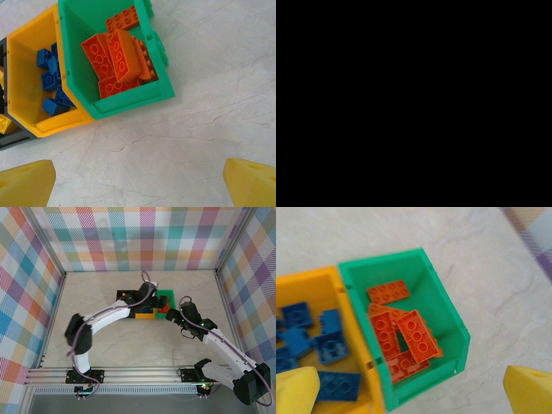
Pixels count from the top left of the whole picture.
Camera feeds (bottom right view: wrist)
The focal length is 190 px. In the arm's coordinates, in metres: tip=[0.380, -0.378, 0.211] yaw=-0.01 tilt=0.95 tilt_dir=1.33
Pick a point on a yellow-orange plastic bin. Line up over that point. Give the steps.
Yellow-orange plastic bin: at (304, 282)
Spot straight below the gripper: (378, 387)
Gap right in the image: about -0.089 m
Gap up in the image: about 0.106 m
Image right, in the arm's axes = (cos(yaw), sin(yaw)) = (cos(-0.01), sin(-0.01)) = (1.000, -0.010)
Image up, in the arm's axes = (-sin(yaw), cos(yaw)) = (0.010, 1.000)
Move = gap right * image right + gap up * image up = -0.089 * (1.000, -0.010) + 0.106 * (0.010, 1.000) = (-0.088, 0.107) m
Target = tip + move = (0.380, -0.378) + (-0.088, 0.107) = (0.292, -0.271) m
Distance to move = sqrt((-0.088)^2 + 0.107^2) = 0.139 m
Lined up already (within 0.02 m)? 0.139 >= 0.02, so no
